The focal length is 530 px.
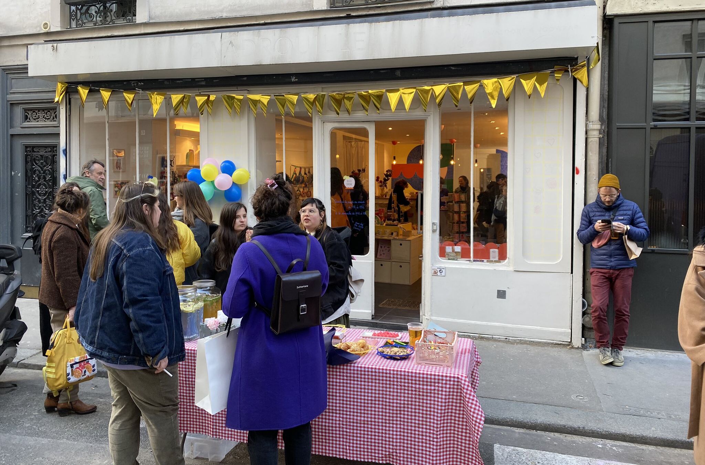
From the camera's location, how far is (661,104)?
249 inches

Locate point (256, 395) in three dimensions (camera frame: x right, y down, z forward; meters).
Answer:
(-0.52, 0.89, 2.90)

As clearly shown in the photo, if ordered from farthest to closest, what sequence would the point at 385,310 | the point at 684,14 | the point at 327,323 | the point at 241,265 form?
1. the point at 385,310
2. the point at 684,14
3. the point at 327,323
4. the point at 241,265

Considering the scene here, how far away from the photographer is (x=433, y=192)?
703cm

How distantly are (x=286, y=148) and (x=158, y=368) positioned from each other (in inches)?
207

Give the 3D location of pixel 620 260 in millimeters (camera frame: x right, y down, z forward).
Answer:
(3010, 309, 5992)

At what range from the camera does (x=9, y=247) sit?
5379 mm

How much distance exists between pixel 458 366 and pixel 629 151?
431 cm

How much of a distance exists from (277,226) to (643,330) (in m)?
5.36

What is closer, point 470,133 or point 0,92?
point 470,133

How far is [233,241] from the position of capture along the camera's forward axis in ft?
17.2

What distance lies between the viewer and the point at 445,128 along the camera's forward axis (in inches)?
278

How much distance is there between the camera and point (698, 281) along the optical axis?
122 inches

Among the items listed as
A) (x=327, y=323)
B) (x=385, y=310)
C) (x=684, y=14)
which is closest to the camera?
(x=327, y=323)

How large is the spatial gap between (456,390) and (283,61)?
5106 mm

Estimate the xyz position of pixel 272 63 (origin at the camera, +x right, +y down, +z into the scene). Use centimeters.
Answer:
(-104, -221, 698)

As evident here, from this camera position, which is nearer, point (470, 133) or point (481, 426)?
point (481, 426)

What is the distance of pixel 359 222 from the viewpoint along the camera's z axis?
7508mm

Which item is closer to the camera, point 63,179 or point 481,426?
point 481,426

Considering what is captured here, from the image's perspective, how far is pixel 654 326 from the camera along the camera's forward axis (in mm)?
6406

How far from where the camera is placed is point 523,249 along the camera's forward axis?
21.9ft

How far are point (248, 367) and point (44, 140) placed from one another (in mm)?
7991

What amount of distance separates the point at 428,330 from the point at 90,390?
384cm
